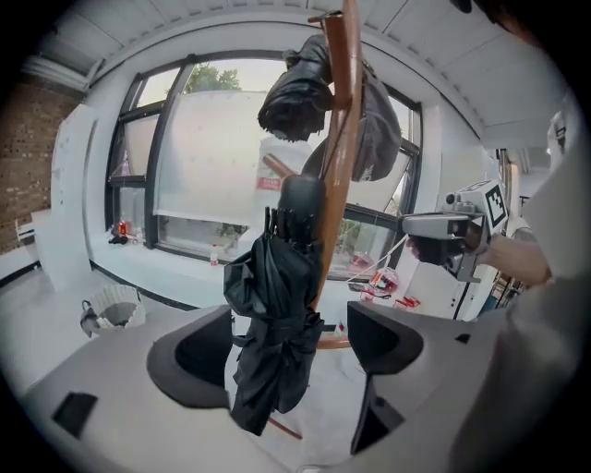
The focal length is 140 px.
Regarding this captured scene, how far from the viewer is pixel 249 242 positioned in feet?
1.951

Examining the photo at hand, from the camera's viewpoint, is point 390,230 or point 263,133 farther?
point 390,230

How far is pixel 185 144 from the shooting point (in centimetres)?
97.3

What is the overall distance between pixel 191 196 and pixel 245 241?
3.216 ft

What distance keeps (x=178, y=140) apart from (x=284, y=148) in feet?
4.167

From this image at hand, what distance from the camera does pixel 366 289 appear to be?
118.3 centimetres

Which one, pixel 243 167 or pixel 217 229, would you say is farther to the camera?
pixel 217 229

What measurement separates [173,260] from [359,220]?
1756 mm

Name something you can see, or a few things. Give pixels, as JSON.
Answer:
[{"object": "brown wooden coat stand", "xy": [340, 139]}, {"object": "folded black umbrella", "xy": [276, 322]}]

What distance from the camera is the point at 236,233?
1.267 m

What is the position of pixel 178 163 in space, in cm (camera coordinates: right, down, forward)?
(-108.8, -70.0, 101.2)

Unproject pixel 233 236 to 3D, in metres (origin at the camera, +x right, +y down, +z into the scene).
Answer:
(-0.575, -0.005, 1.273)

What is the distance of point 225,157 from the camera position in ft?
3.441

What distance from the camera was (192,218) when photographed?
1156 mm

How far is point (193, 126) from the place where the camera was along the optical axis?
0.933 m

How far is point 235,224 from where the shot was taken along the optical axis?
1.240 meters

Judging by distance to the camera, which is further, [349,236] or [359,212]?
[349,236]

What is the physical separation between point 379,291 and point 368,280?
19.0 centimetres
